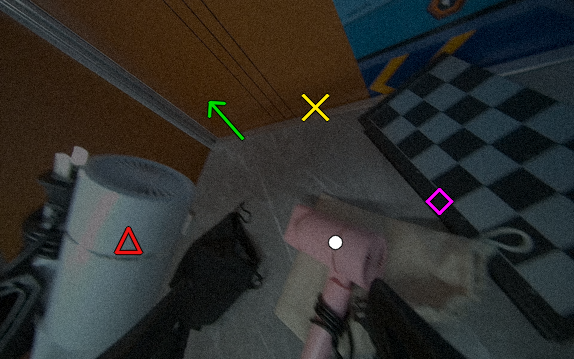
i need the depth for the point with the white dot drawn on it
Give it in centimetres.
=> About 26 cm.
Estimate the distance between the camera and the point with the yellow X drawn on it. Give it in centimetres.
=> About 52 cm.
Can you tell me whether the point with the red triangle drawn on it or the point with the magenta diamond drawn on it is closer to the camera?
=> The point with the red triangle drawn on it.
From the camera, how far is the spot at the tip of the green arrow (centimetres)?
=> About 63 cm.
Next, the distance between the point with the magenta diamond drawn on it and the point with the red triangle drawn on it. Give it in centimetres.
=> About 31 cm.
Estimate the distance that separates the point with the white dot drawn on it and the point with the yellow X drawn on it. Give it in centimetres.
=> About 36 cm.
